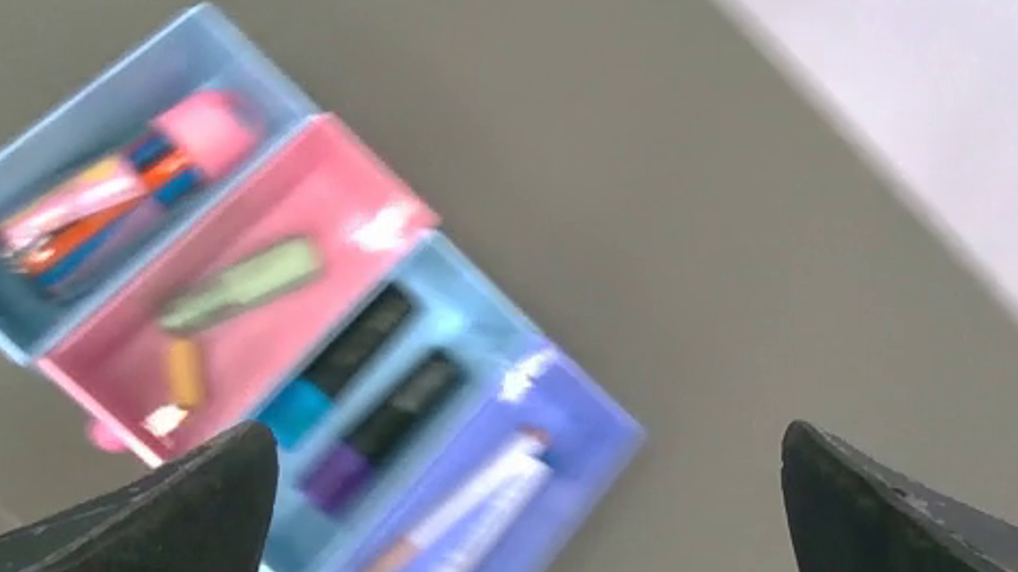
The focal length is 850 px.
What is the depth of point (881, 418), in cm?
58.1
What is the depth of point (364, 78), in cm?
48.9
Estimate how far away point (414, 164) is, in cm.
49.3
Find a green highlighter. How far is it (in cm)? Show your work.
Position in the image: (287, 263)
Edges: (163, 326), (317, 249)
Size in the image = √((317 - 163)² + (326 - 249)²) = 172 px
Physical size ≈ 8.6 cm
Distance = focal length × physical size / size in the image = 850 × 8.6 / 172 = 42.5 cm
